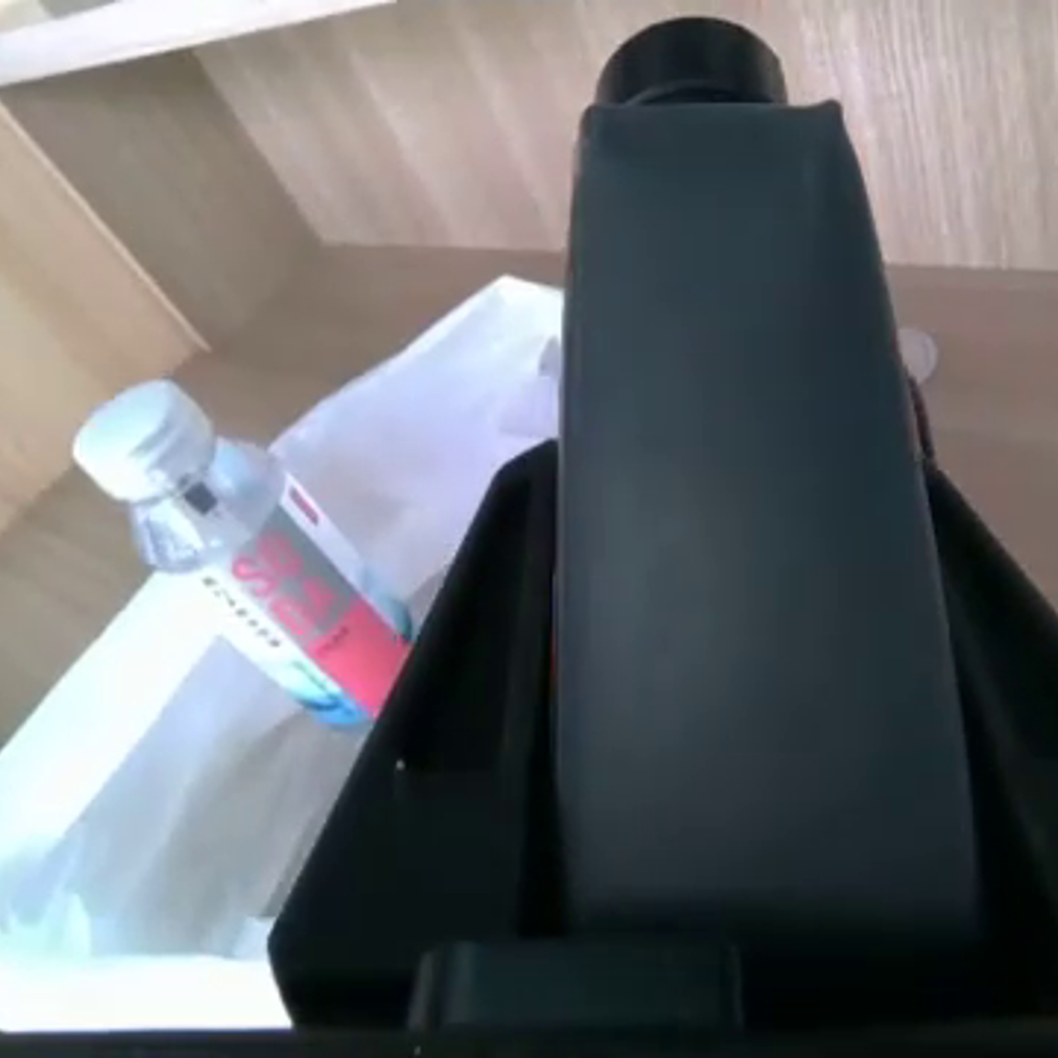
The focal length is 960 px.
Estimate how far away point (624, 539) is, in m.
0.082
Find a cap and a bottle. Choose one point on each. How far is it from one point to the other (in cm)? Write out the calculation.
Cap: at (145, 439), depth ≈ 30.3 cm
Bottle: at (230, 524), depth ≈ 32.2 cm
Offset in the image plane ≈ 3.3 cm
Depth offset = 32.2 - 30.3 = 1.9 cm
Straight-line distance = √(offset in the image plane² + depth offset²) = √(3.3² + 1.9²) = 3.8 cm
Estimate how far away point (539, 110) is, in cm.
57.9
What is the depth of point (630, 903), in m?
0.071
